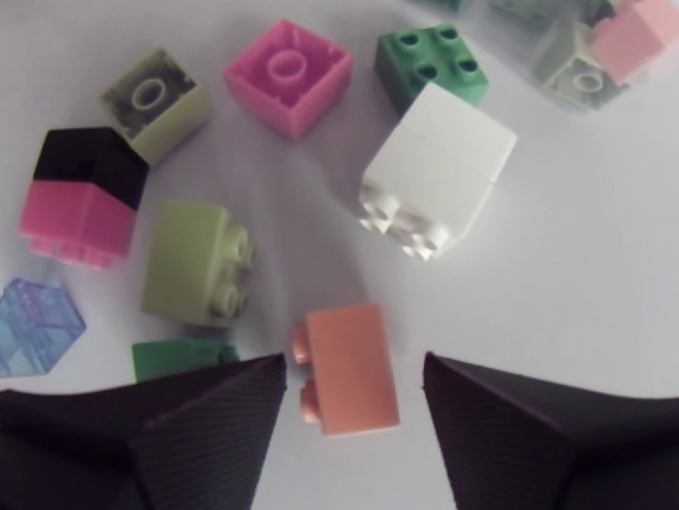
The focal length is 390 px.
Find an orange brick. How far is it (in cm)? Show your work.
Pixel: (350, 392)
Edges: (335, 309), (353, 433)
Apparent size = sqrt((353 - 335)^2 + (433 - 309)^2) = 125 px
Real size ≈ 3.2 cm
Distance = focal length * real size / apparent size = 390 * 3.2 / 125 = 10.0 cm
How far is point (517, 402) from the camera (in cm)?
6.2
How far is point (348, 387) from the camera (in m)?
0.091
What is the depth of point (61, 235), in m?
0.091
